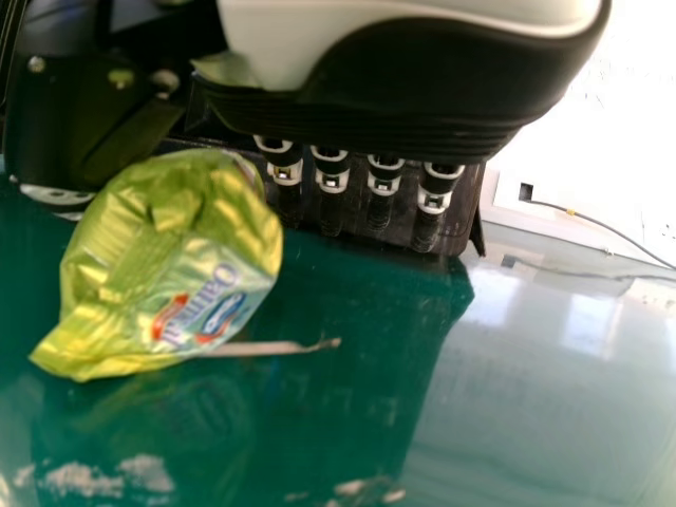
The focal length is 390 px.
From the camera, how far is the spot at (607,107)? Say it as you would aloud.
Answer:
Sixty-five centimetres.
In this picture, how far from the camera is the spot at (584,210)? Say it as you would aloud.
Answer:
Seventy-one centimetres.
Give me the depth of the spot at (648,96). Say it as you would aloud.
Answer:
Sixty-two centimetres.
